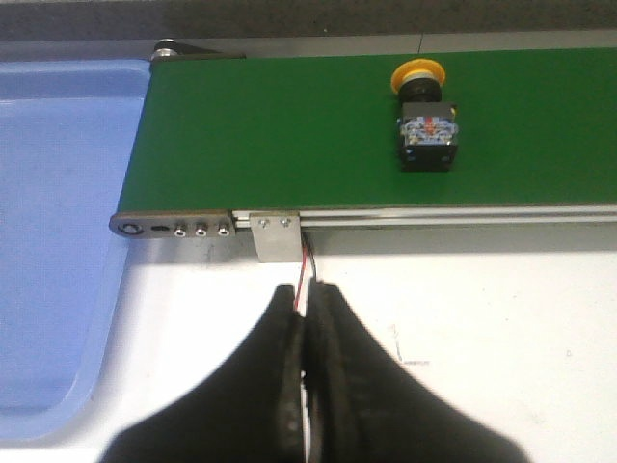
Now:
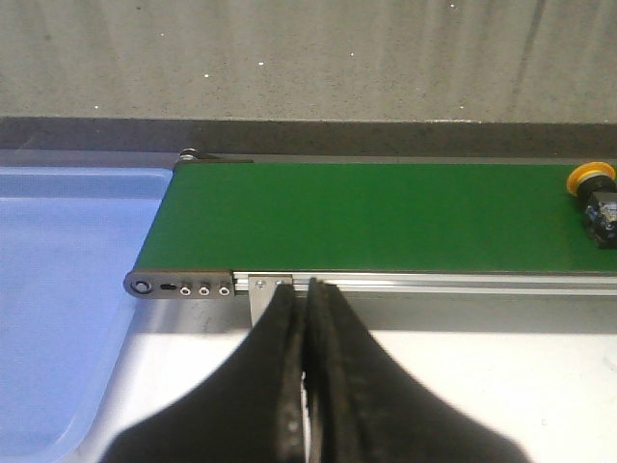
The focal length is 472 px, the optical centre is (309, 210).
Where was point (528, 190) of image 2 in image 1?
[577, 86]
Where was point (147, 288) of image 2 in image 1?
[136, 230]
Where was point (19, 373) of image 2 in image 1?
[18, 315]
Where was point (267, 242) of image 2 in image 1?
[268, 170]
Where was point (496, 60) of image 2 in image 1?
out of view
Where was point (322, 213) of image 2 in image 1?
[330, 128]
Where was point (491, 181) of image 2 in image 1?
[533, 75]
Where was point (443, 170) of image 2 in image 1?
[476, 60]
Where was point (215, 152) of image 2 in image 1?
[198, 39]
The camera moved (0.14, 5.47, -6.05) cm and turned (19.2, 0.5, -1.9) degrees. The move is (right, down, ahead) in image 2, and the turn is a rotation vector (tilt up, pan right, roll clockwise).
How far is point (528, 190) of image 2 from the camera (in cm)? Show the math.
Same point in image 1: (577, 86)
Lens distortion: small
Without the rotation = (577, 86) rotated by (-19.2, -0.5, 1.9) degrees = (566, 256)
Shift in y = 256 - 190 = 66 px
Pixels from centre = 256 - 210 = 46 px
Depth = (focal length · move down - pixels from centre · move ahead) / shift = (472 · 5.47 - 46 · (-6.05)) / 66 = (2581.84 - (-278.3)) / 66 = 2860.14 / 66 = 43.3 cm
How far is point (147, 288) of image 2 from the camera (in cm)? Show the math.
Same point in image 1: (136, 230)
Lens distortion: small
Without the rotation = (136, 230) rotated by (-19.2, -0.5, 1.9) degrees = (115, 391)
Shift in y = 391 - 288 = 103 px
Pixels from centre = 391 - 210 = 181 px
Depth = (focal length · move down - pixels from centre · move ahead) / shift = (472 · 5.47 - 181 · (-6.05)) / 103 = (2581.84 - (-1095.05)) / 103 = 3676.89 / 103 = 35.7 cm
